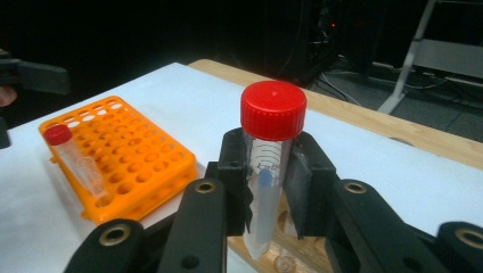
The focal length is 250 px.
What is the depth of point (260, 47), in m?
1.61
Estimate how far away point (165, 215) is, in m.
0.29
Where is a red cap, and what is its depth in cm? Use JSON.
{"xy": [57, 134], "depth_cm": 22.6}
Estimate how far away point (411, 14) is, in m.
1.66
